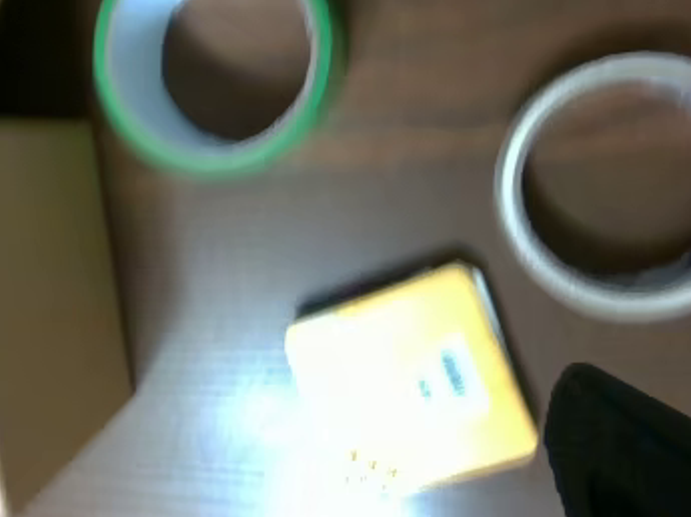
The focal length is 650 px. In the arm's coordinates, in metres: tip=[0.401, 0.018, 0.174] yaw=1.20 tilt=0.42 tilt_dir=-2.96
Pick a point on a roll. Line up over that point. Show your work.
Roll: at (657, 293)
Going straight down, the gripper lands at: (362, 231)
Gap right in the picture ~ 0.108 m
Gap up in the picture ~ -0.015 m
Picture right, in the arm's axes = (cos(yaw), sin(yaw)) = (cos(1.20), sin(1.20)) = (0.362, 0.932)
Picture up, in the arm's axes = (-sin(yaw), cos(yaw)) = (-0.932, 0.362)
Move = gap right * picture right + gap up * picture up = 0.108 * (0.362, 0.932) + (-0.015) * (-0.932, 0.362) = (0.053, 0.095) m
New position = tip + move = (0.401, 0.018) + (0.053, 0.095) = (0.454, 0.113) m
Length of the move = sqrt(0.053**2 + 0.095**2) = 0.109 m
Lined up before moving (within 0.02 m)? 0.109 >= 0.02, so no
